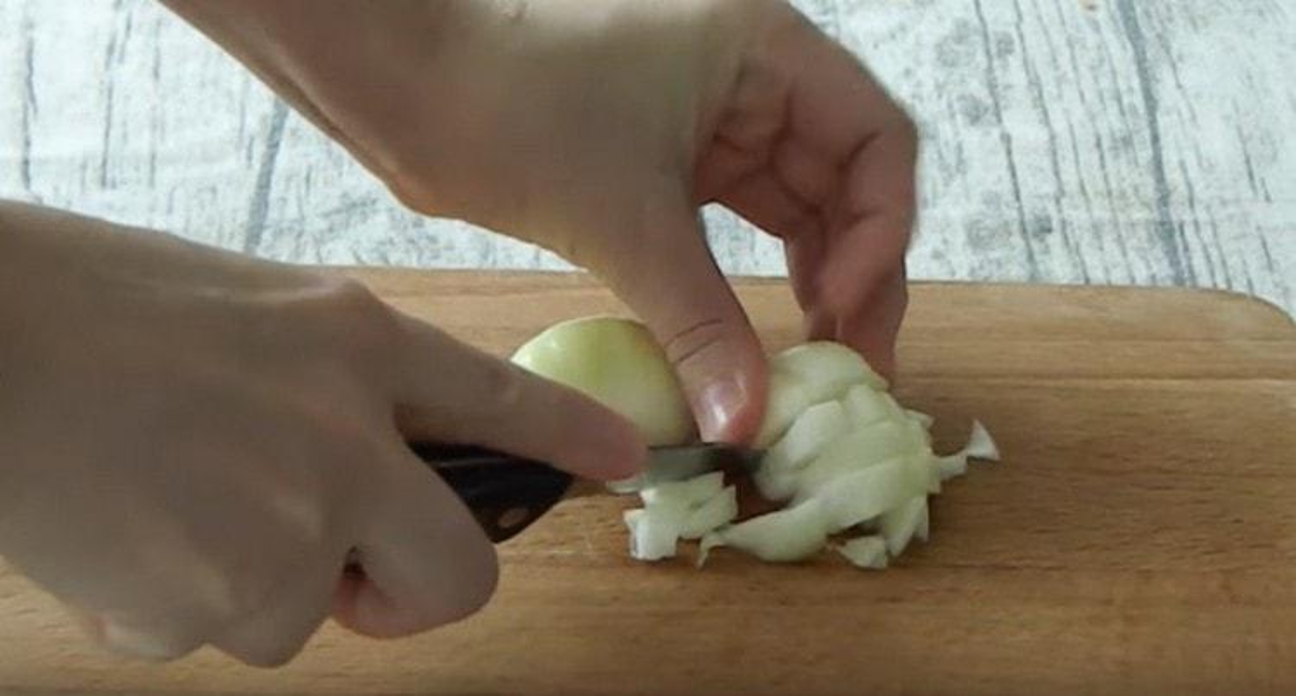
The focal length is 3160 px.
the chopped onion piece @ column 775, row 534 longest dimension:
0.03 meters.
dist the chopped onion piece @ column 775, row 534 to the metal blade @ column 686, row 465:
0.03 meters.
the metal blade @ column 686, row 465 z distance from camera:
0.87 meters.
